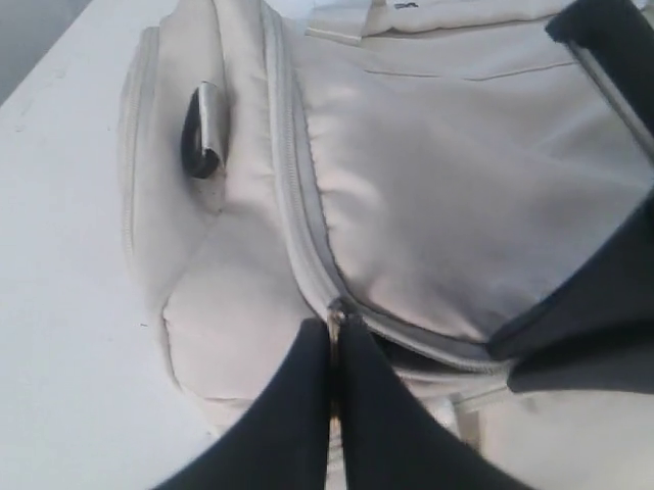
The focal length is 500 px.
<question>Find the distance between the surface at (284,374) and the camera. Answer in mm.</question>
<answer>~90 mm.</answer>
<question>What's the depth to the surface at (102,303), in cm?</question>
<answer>~41.1 cm.</answer>
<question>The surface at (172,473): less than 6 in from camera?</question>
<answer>No.</answer>
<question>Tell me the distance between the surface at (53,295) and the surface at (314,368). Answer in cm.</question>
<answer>~40.1 cm.</answer>
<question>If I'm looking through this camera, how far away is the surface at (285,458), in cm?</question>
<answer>~6.5 cm.</answer>
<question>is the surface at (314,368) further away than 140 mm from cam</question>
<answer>No.</answer>
